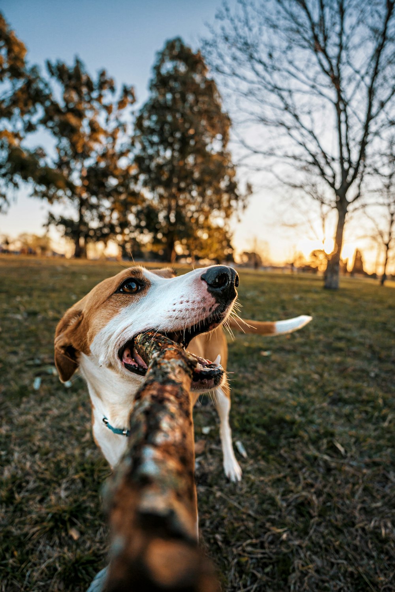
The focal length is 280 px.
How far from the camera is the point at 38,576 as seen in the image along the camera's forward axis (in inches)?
73.2

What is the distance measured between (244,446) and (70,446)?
5.88ft

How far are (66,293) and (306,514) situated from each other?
24.5ft

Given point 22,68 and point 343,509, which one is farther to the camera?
point 22,68

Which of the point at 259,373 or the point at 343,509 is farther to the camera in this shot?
the point at 259,373

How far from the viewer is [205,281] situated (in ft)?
5.24

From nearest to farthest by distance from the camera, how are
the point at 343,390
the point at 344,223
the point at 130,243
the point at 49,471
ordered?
1. the point at 49,471
2. the point at 343,390
3. the point at 344,223
4. the point at 130,243

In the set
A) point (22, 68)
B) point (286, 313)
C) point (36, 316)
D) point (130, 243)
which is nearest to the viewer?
point (36, 316)

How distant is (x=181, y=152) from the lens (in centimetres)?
2564

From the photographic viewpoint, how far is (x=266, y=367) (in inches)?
186

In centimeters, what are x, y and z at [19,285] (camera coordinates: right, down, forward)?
(-529, -31, 849)

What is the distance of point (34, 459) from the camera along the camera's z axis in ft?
8.89

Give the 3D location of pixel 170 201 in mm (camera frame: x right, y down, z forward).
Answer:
(-2547, -8867, 26812)

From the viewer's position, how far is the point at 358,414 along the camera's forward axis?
3541 millimetres

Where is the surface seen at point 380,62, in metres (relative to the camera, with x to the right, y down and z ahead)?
(7.23, -9.21, 11.23)

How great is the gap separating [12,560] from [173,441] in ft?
7.91

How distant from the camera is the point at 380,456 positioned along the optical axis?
2.90 m

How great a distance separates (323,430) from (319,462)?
0.49 metres

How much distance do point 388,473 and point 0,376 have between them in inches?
187

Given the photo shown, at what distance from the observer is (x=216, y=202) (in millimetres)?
26109

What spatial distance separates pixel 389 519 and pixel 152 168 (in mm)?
28051

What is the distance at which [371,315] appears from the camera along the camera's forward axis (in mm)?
8625

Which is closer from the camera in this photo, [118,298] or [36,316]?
[118,298]
